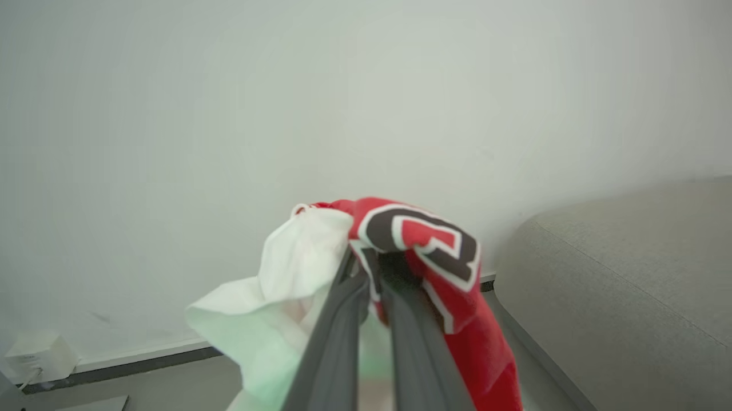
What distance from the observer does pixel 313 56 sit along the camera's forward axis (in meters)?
0.475

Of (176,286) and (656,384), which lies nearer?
(656,384)

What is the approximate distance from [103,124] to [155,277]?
1.017 ft

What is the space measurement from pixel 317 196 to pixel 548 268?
481 millimetres

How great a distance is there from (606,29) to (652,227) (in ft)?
1.485

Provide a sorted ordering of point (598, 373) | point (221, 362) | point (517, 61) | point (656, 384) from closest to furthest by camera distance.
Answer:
1. point (656, 384)
2. point (598, 373)
3. point (517, 61)
4. point (221, 362)

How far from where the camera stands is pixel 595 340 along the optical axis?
446 mm

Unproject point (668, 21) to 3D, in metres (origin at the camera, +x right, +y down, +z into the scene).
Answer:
(0.731, -0.478, 0.616)

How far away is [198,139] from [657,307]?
30.20 inches

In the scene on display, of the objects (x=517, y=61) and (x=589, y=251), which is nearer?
(x=589, y=251)

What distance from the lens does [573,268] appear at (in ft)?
1.616

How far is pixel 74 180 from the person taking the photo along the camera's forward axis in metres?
0.456

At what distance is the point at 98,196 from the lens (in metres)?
0.477

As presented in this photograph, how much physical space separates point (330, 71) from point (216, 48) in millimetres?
185

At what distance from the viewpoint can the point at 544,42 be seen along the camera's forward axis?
0.568 meters

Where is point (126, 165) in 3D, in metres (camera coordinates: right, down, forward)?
(-0.415, -0.092, 0.468)

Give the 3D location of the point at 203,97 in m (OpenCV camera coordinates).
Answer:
(-0.272, -0.203, 0.459)

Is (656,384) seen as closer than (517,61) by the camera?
Yes

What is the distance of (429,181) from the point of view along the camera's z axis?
0.643 meters

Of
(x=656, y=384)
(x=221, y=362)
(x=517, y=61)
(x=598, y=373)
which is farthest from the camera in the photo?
(x=221, y=362)

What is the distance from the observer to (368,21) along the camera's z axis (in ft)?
1.553

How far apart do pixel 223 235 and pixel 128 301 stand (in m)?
0.256

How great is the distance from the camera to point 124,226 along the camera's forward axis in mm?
511
